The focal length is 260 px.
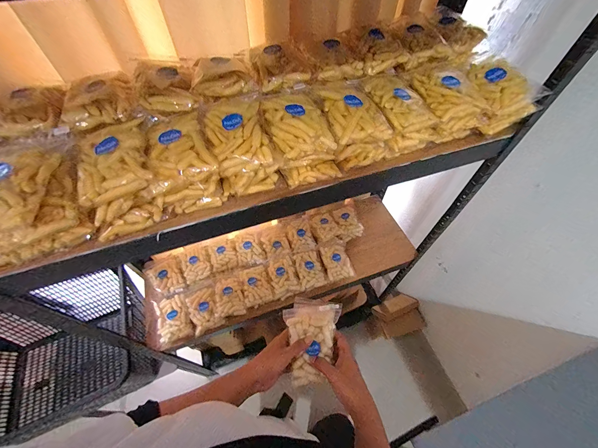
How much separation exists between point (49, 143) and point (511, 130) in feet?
2.341

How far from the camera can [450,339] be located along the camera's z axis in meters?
1.143

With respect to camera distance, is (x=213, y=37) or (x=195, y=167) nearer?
(x=195, y=167)

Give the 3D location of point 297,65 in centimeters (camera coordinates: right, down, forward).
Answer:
(-0.2, -24.6, 40.6)

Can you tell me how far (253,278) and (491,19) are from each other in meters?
0.881

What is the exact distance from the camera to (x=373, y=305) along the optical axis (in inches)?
51.11

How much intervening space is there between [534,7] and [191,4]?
66.0 centimetres

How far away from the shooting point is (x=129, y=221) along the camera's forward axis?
0.338 metres

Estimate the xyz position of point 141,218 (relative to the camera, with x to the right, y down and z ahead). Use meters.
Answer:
(-0.205, -0.008, 0.343)

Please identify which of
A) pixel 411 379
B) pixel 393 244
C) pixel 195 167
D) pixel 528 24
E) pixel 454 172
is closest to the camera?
pixel 195 167

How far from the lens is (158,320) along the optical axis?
2.385 feet

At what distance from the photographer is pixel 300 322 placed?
0.500 metres

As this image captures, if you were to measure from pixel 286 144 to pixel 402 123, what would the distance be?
177 millimetres

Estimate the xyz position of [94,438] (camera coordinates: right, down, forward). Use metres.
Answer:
(-0.184, 0.194, 0.238)

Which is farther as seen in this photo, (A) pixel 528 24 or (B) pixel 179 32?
(A) pixel 528 24

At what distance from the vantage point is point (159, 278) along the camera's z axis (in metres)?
0.803

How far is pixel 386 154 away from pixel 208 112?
0.279m

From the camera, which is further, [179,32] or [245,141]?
[179,32]

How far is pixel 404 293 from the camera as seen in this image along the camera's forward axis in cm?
129.3

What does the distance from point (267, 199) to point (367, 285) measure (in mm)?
1178

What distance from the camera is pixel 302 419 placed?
42.70 inches

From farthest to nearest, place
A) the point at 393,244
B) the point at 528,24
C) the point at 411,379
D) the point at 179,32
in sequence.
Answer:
the point at 411,379
the point at 393,244
the point at 528,24
the point at 179,32

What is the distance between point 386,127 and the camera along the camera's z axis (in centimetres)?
37.5
